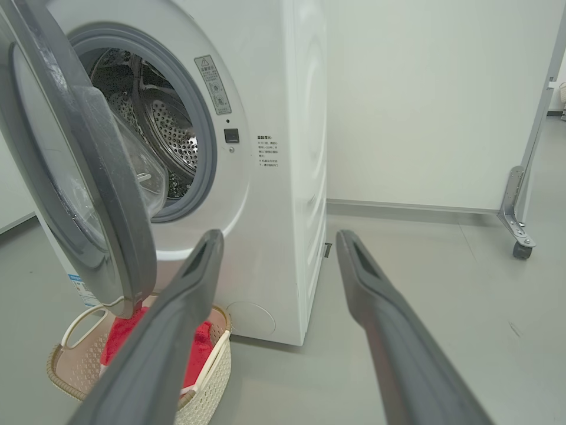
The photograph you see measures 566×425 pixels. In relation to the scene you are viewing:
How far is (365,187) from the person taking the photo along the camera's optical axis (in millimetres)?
1053

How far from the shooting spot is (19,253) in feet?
3.395

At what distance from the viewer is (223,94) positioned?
41.9 cm

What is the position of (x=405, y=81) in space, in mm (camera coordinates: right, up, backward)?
(354, 380, -886)

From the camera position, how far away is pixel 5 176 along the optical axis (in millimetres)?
1029

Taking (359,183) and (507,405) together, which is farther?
(359,183)

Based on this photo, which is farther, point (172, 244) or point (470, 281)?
point (470, 281)

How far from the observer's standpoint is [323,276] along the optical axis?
844 millimetres

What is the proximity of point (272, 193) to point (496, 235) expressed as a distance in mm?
877

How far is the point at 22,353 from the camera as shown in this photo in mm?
620

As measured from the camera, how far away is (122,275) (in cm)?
29.0

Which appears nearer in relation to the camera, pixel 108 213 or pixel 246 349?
pixel 108 213

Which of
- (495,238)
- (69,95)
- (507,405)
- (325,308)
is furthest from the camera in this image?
(495,238)

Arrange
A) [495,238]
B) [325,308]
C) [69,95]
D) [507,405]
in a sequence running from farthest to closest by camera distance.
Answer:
[495,238] → [325,308] → [507,405] → [69,95]

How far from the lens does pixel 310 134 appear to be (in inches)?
21.81

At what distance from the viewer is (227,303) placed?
57.5 centimetres

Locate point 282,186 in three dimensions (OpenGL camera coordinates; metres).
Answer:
(-0.002, 0.039, -0.440)

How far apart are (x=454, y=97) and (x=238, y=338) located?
2.917 ft

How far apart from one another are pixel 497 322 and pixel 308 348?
0.431m

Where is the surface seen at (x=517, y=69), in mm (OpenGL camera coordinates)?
(621, 380, -804)

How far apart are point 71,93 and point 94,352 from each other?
19.93 inches

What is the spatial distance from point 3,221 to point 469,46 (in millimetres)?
1651

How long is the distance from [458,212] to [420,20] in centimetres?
65.3
